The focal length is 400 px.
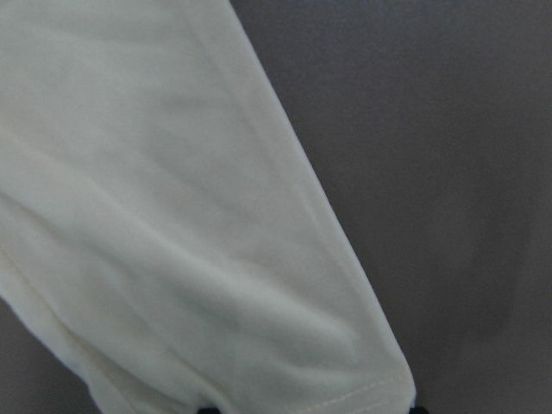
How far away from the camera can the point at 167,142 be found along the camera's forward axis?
0.129 metres

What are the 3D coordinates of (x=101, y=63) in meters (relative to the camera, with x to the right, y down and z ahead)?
(-0.055, -0.045, 0.125)

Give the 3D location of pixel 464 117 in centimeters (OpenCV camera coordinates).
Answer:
(6.3, -3.0, 13.5)

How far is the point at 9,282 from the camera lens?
0.433ft

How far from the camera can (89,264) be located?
133 mm

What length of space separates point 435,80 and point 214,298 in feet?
0.343

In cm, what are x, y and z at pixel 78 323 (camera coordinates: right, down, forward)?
(-6.7, 4.0, 13.5)

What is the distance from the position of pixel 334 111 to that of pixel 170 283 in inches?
3.13

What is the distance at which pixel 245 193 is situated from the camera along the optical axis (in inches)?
5.22

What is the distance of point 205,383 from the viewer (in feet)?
0.461

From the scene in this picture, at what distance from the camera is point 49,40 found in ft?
0.403

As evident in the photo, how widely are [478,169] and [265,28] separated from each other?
0.281ft

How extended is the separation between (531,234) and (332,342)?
0.081 meters

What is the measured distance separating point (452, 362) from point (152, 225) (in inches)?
4.65

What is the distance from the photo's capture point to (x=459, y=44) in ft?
0.430

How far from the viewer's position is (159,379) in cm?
13.9

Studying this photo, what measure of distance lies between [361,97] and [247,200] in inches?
1.99

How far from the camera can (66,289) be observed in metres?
0.133
